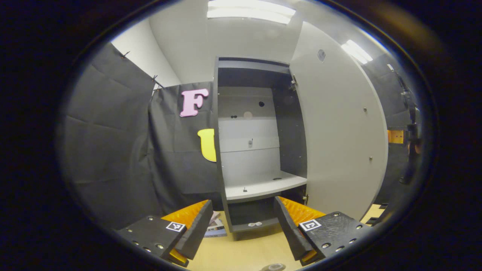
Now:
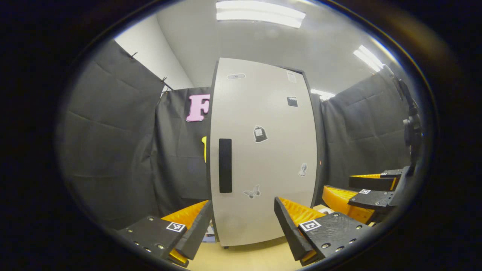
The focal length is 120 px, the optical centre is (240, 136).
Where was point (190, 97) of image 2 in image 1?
[183, 93]
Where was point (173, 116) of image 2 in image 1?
[166, 112]
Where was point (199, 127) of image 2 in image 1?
[194, 122]
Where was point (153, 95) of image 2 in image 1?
[145, 93]
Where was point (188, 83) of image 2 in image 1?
[177, 80]
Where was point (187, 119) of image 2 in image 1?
[181, 114]
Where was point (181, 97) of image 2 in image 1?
[173, 94]
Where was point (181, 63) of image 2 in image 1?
[169, 61]
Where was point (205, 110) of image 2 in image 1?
[199, 105]
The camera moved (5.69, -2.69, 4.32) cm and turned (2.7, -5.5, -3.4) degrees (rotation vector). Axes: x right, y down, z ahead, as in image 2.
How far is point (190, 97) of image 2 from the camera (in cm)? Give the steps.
In image 1: (183, 93)
Lens distortion: too large to triangulate
Depth ~ 113.4 cm
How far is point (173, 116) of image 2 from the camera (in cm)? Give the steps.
In image 1: (166, 112)
Lens distortion: too large to triangulate
Depth ~ 104.9 cm
